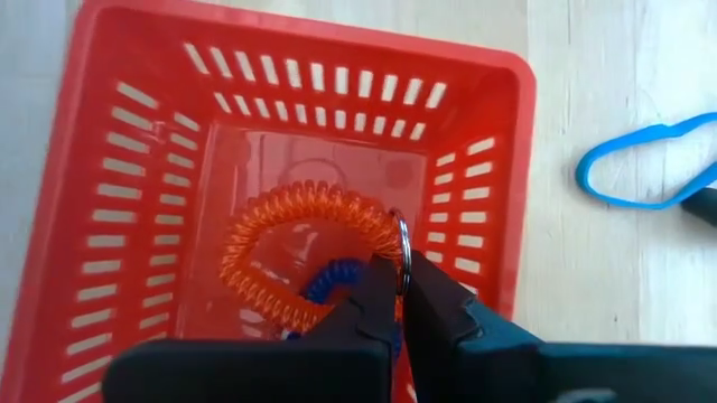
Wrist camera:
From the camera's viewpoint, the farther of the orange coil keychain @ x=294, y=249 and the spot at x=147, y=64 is the orange coil keychain @ x=294, y=249.
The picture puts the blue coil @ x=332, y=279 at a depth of 0.13 m.
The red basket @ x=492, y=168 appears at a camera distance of 0.10 m.
